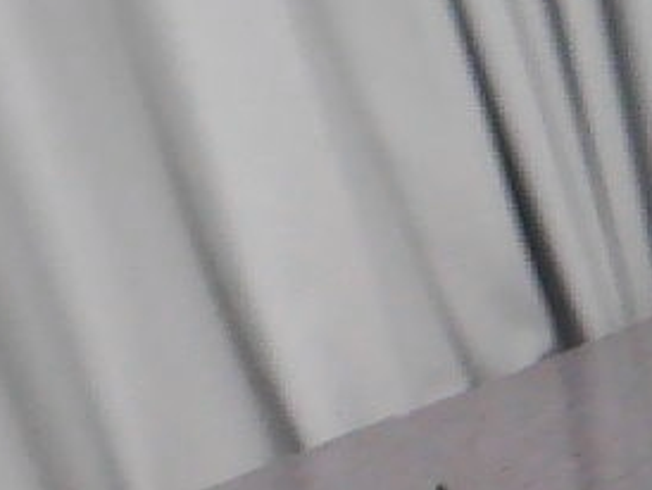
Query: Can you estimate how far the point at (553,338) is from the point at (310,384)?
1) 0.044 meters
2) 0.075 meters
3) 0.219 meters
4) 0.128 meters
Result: 3) 0.219 meters
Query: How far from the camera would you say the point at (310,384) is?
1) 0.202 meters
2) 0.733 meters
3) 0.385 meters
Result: 2) 0.733 meters
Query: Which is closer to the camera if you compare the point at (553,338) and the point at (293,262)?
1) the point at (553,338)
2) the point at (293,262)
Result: 2) the point at (293,262)
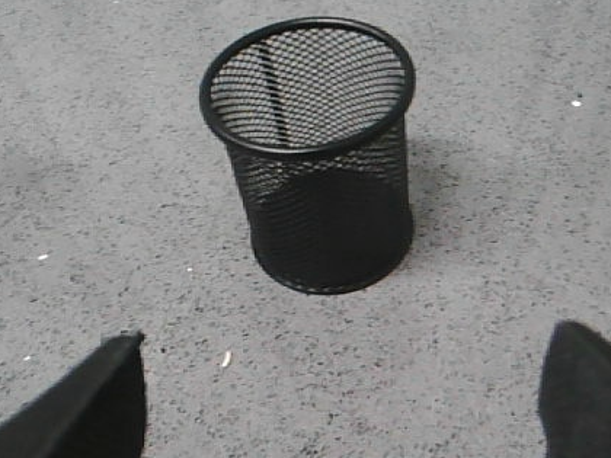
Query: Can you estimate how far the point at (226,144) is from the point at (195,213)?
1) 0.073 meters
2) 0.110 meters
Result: 2) 0.110 meters
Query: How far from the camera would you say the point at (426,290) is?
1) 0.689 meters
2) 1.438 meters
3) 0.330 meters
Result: 3) 0.330 meters
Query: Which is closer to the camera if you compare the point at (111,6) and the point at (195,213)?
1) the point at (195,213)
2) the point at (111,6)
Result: 1) the point at (195,213)
